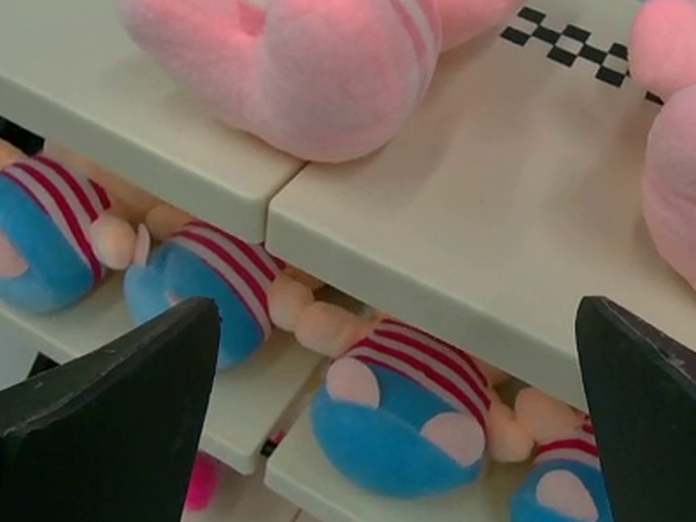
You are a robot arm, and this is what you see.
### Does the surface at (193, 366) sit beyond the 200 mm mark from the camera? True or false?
false

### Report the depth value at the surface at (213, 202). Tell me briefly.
Around 240 mm.

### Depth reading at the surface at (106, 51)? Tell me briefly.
It's 277 mm away.

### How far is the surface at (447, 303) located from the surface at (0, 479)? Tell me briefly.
Approximately 153 mm.

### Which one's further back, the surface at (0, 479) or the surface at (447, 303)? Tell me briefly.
The surface at (447, 303) is the more distant one.

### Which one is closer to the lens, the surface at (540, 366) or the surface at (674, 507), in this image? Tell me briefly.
The surface at (674, 507), I think.

